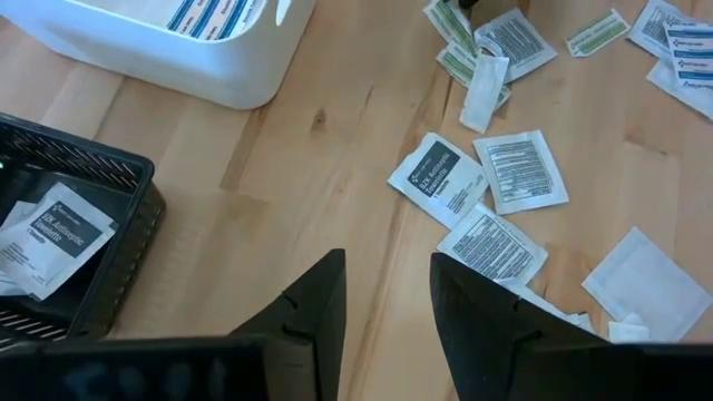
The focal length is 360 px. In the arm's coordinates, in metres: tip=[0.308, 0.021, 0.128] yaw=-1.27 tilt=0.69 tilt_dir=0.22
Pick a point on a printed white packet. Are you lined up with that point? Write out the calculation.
Printed white packet: pixel (486, 243)
Where the gripper would land if it went straight down: (363, 300)
Offset right in the image ≈ 0.080 m
Offset up in the image ≈ 0.036 m
Image right, in the arm's axes = (cos(yaw), sin(yaw)) = (cos(-1.27), sin(-1.27)) = (0.296, -0.955)
Image up, in the arm's axes = (-sin(yaw), cos(yaw)) = (0.955, 0.296)
Move = offset right × image right + offset up × image up = 0.080 × (0.296, -0.955) + 0.036 × (0.955, 0.296) = (0.058, -0.066) m
Target = tip + move = (0.308, 0.021) + (0.058, -0.066) = (0.366, -0.045) m
Distance to move = √(0.058² + (-0.066)²) = 0.088 m
Lined up (within 0.02 m)? 0.088 ≥ 0.02, so no
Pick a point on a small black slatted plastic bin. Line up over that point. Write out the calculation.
Small black slatted plastic bin: pixel (48, 157)
Where the gripper would land if it went straight down: (363, 300)
Offset right in the image ≈ -0.191 m
Offset up in the image ≈ 0.079 m
Image right, in the arm's axes = (cos(yaw), sin(yaw)) = (cos(-1.27), sin(-1.27)) = (0.296, -0.955)
Image up, in the arm's axes = (-sin(yaw), cos(yaw)) = (0.955, 0.296)
Move = offset right × image right + offset up × image up = -0.191 × (0.296, -0.955) + 0.079 × (0.955, 0.296) = (0.019, 0.206) m
Target = tip + move = (0.308, 0.021) + (0.019, 0.206) = (0.327, 0.227) m
Distance to move = √(0.019² + 0.206²) = 0.207 m
Lined up before the move (within 0.02 m)? 0.207 ≥ 0.02, so no
